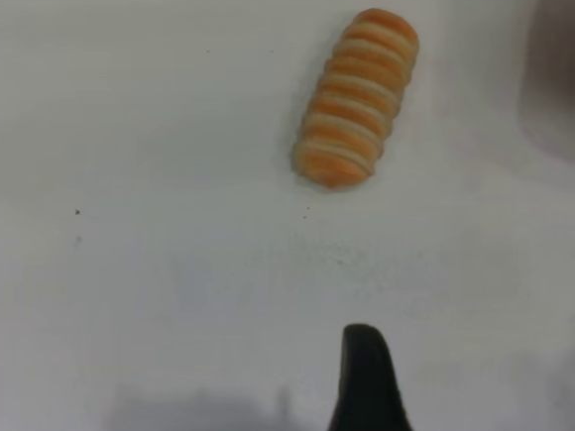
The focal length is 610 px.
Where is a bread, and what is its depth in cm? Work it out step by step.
Location: (355, 95)
Endpoints: (321, 186), (392, 13)
Span in the image = √((392 - 321)² + (186 - 13)²) = 187 px
Real span ≈ 14.8 cm
Distance from the camera = focal length · real span / span in the image = 610 · 14.8 / 187 = 48.3 cm
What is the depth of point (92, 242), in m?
0.443
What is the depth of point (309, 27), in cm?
50.6
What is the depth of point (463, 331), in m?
0.442
